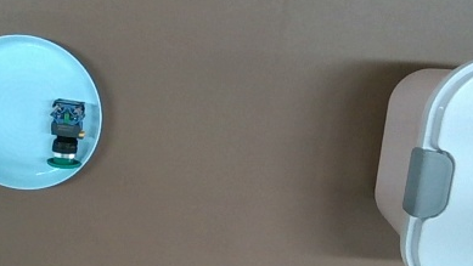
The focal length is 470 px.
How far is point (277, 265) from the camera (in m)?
0.619
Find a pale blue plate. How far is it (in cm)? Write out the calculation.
Position in the image: (4, 85)
Endpoints: (23, 35), (23, 188)
Span in the image = 188 - 35 = 153 px
True span ≈ 18.4 cm
Distance = focal length · true span / span in the image = 470 · 18.4 / 153 = 56.5 cm
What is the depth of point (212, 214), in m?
0.602
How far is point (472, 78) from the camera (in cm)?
40.5
